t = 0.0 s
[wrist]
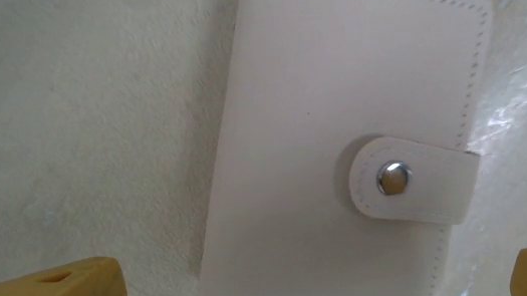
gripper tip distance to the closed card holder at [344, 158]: 3.0 centimeters.
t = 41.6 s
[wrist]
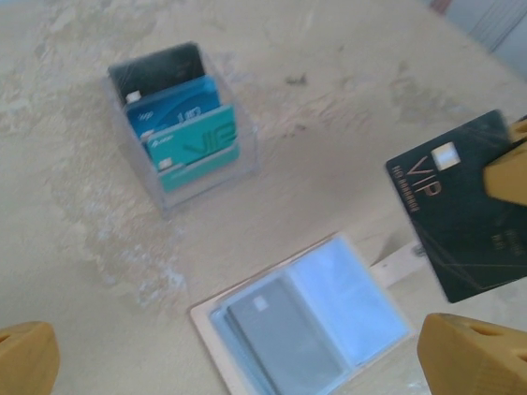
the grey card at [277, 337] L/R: Right.
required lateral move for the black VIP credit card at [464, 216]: Right.
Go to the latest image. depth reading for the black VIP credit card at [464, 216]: 17.4 centimeters.
